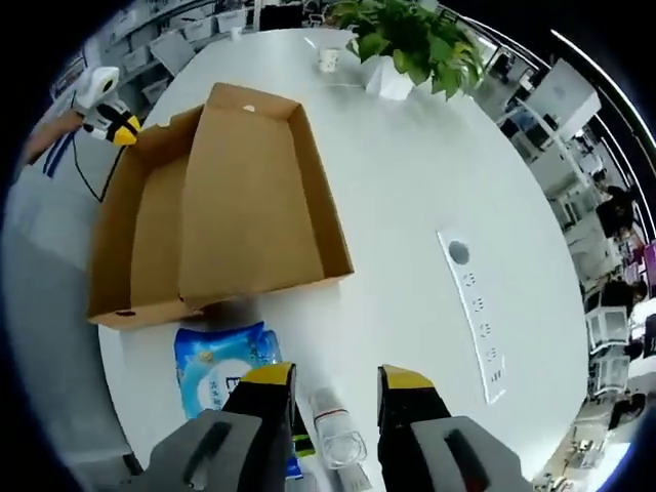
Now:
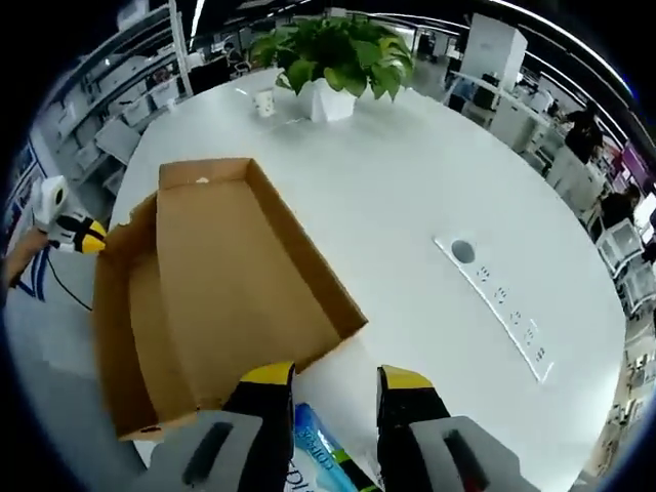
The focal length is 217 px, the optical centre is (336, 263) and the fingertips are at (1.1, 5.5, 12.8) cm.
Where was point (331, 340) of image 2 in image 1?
[315, 276]
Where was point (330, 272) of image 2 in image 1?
[337, 221]
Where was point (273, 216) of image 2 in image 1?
[303, 160]
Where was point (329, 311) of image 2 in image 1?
[322, 251]
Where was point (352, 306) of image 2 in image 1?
[344, 254]
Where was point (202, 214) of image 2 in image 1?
[240, 136]
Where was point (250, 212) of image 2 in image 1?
[283, 150]
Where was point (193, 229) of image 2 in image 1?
[228, 145]
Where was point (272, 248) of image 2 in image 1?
[293, 186]
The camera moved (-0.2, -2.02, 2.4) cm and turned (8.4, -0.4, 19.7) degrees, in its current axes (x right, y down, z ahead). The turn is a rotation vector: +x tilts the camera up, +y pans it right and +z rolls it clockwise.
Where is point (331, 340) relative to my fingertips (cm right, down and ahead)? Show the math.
Same point in image 1: (315, 276)
Lens distortion: too large to triangulate
Depth ~ 20.5 cm
Right of the camera ~ -0.5 cm
Down from the camera ~ 7.6 cm
Offset = (right, down, depth) - fingertips = (-0.5, 7.6, 20.5) - (1.1, 5.5, 12.8) = (-1.6, 2.1, 7.7) cm
Between the fingers? no
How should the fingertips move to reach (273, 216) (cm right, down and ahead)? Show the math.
Same point in image 1: (303, 160)
Lens distortion: small
Corrected for the turn = (303, 160) rotated by (-8.4, 0.4, -19.7) degrees = (280, 212)
Shift in x = 280 - 273 = 7 px, too small to triangulate
Depth ~ 27.0 cm
Right of the camera ~ -8.3 cm
Down from the camera ~ -6.2 cm
Offset = (right, down, depth) - fingertips = (-8.3, -6.2, 27.0) - (1.1, 5.5, 12.8) = (-9.4, -11.7, 14.2) cm
Between the fingers? no
